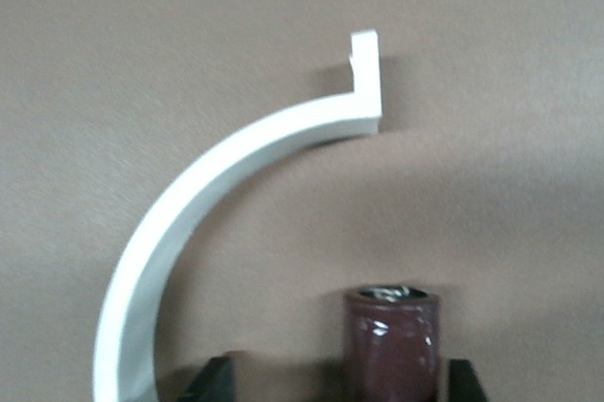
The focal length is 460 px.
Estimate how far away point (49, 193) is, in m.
0.149
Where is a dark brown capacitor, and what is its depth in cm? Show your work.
Position in the image: (392, 385)
Opposite edges: (349, 391), (437, 393)
Size in pixels = sqrt((437 - 349)^2 + (393 - 391)^2) = 88 px
Real size: about 2.6 cm
Distance from the camera = focal length * real size / size in pixels = 460 * 2.6 / 88 = 13.6 cm
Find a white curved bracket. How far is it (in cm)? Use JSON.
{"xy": [163, 249], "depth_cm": 13.3}
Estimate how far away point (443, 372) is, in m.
0.159
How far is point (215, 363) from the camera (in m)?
0.149
